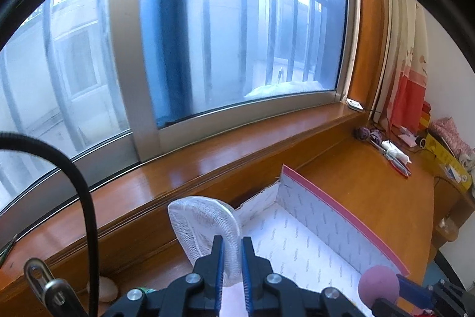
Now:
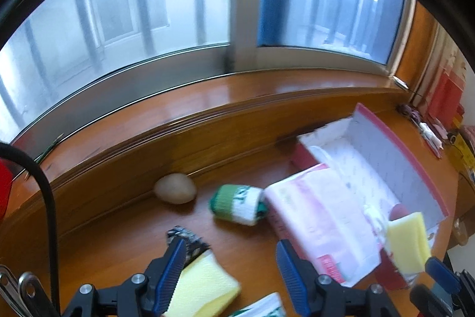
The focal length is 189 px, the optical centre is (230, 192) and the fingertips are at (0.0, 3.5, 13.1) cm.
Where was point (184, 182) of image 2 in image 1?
[105, 286]
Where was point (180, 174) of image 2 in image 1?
[103, 278]
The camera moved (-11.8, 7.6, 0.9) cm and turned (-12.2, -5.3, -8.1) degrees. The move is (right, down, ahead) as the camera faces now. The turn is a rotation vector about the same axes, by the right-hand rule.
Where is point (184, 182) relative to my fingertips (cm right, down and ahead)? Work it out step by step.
Same point in image 1: (105, 286)
Lens distortion: too large to triangulate
Depth ≈ 23.7 cm
Right of the camera = (x - centre x) * depth / focal length = (184 - 230) * 23.7 / 189 = -5.8 cm
Down from the camera = (y - centre y) * depth / focal length = (182 - 192) * 23.7 / 189 = -1.3 cm
From the fingertips = (right, down, depth) - fingertips = (-5.8, -1.3, 23.7) - (0.0, 3.5, 13.1) = (-5.8, -4.8, 10.6) cm
Would closing now pinch that exact spot? no
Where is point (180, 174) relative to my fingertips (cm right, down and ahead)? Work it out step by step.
Same point in image 1: (103, 278)
Lens distortion: too large to triangulate
Depth ≈ 23.9 cm
Right of the camera ≈ -6.5 cm
Down from the camera ≈ -2.3 cm
From the fingertips = (right, down, depth) - fingertips = (-6.5, -2.3, 23.9) - (0.0, 3.5, 13.1) = (-6.5, -5.8, 10.8) cm
Would closing now pinch that exact spot? no
